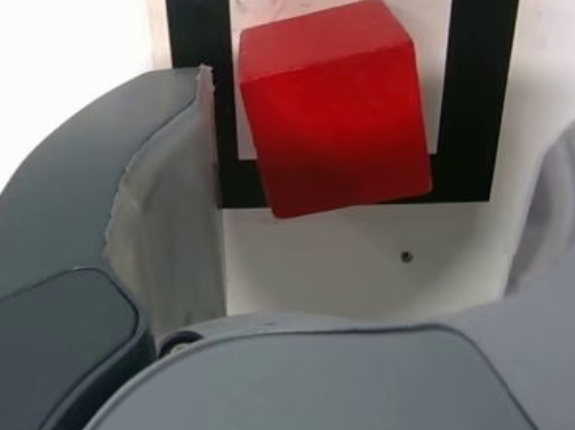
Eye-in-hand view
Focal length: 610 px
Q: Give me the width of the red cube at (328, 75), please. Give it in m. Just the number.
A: 0.039
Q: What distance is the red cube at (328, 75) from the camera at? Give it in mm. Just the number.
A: 137
